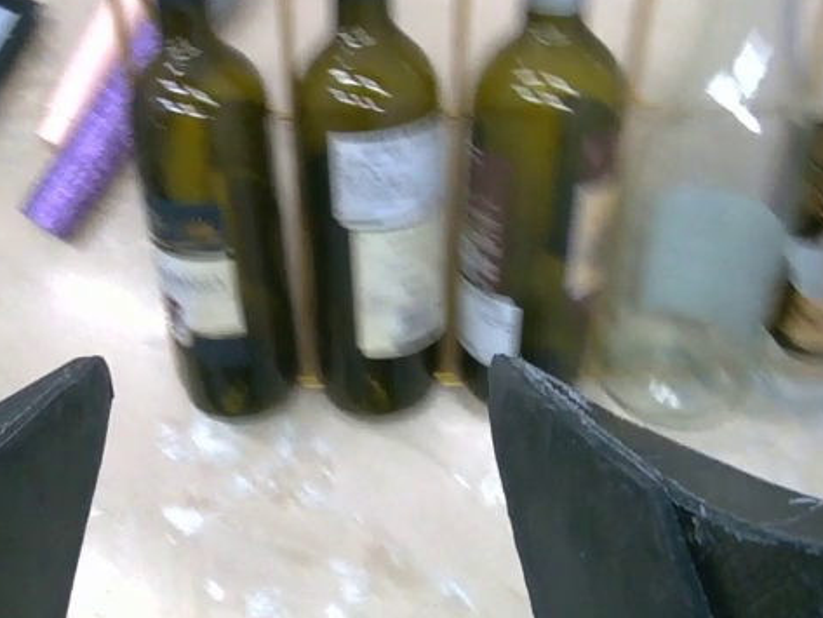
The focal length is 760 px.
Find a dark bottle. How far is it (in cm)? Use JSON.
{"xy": [550, 87], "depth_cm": 33.9}
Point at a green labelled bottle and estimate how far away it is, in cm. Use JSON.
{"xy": [202, 147], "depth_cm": 36.0}
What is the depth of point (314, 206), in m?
0.379
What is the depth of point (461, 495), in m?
0.469
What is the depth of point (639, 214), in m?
0.408
